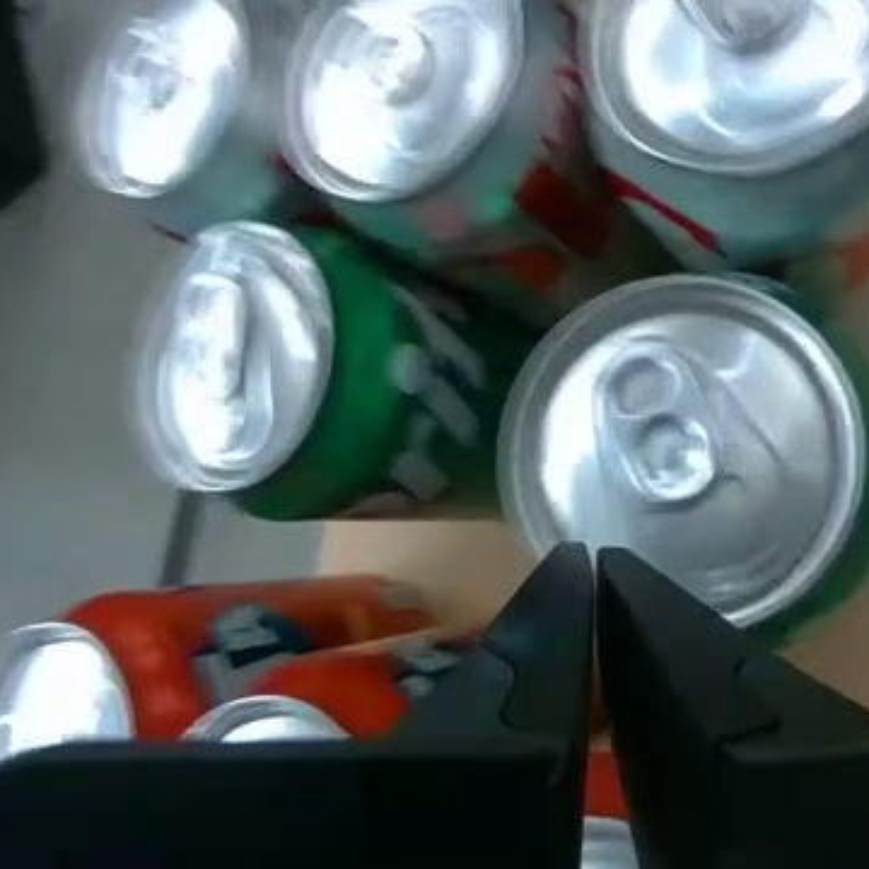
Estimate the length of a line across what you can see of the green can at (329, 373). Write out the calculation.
True size ≈ 5.8 cm
Edge pixels: (296, 518), (358, 247)
Apparent size = √((358 - 296)² + (518 - 247)²) = 278 px
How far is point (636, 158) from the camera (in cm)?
12.7
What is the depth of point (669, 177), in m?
0.12
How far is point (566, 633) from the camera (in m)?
0.08
